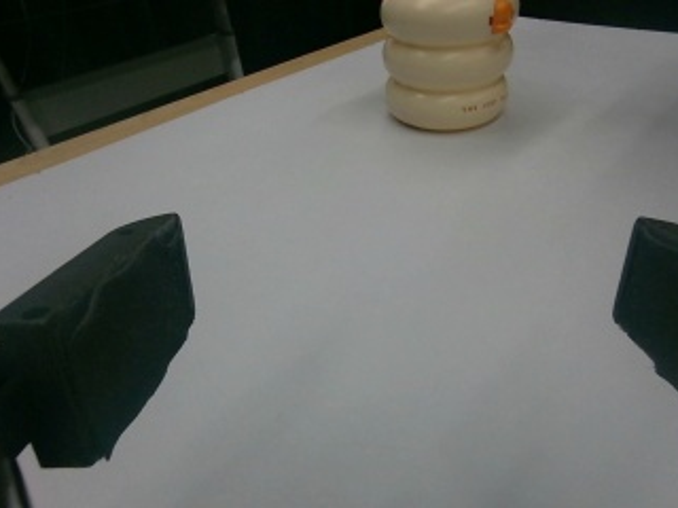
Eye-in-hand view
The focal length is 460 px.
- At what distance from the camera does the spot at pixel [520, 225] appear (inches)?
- 10.4 inches
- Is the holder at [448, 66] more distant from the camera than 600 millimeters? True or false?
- false
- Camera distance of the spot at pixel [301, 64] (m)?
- 0.604 meters
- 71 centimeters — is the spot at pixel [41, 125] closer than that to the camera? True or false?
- false
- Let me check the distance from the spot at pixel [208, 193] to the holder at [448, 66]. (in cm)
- 19.8 centimeters
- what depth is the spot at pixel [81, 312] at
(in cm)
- 6.6 centimeters
